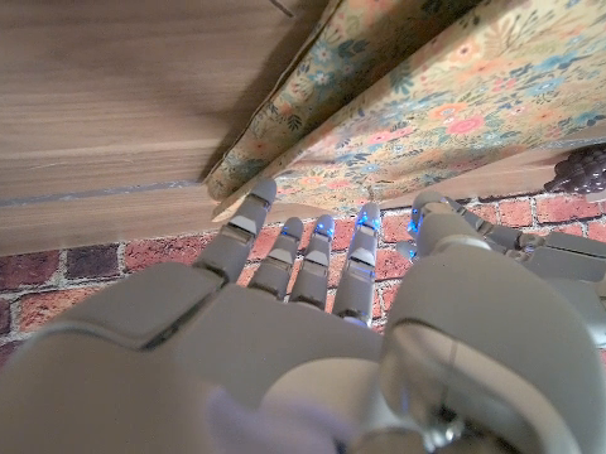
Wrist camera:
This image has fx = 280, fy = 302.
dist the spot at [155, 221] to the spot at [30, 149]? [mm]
225
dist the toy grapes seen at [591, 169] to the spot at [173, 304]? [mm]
497
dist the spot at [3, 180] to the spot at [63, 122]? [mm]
120
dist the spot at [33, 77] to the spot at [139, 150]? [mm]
81
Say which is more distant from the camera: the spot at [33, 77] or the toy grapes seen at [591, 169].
toy grapes seen at [591, 169]
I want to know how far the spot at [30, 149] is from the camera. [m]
0.215
